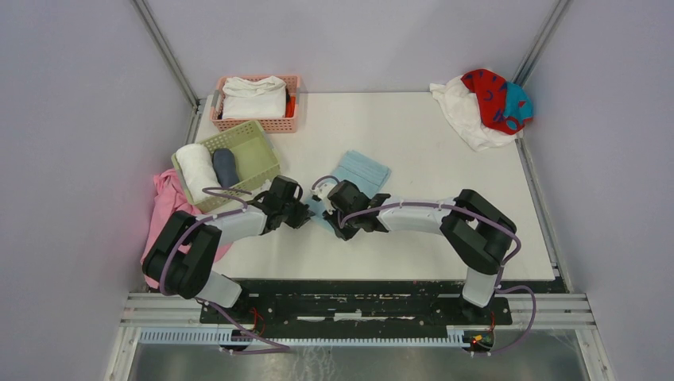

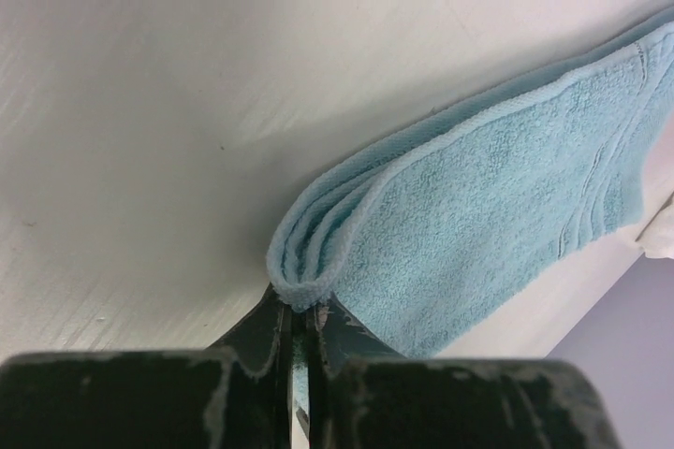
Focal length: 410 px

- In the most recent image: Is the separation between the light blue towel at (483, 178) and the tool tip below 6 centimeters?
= No.
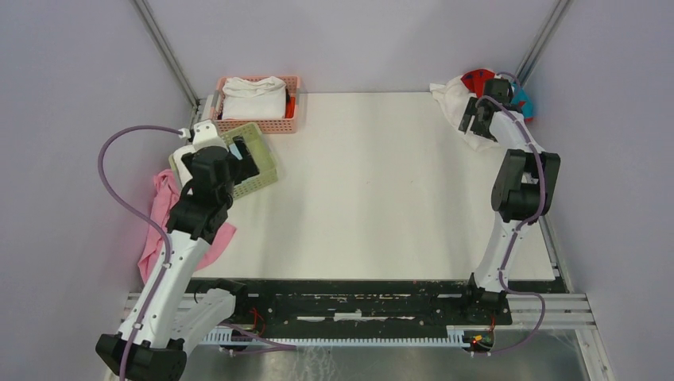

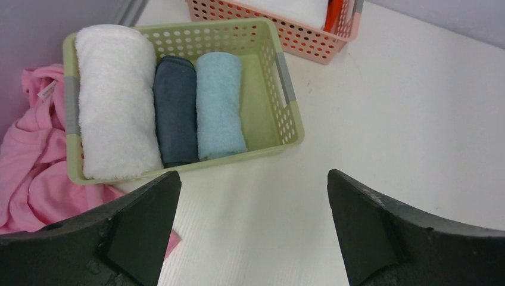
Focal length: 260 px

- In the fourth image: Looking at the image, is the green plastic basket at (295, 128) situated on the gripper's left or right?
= right
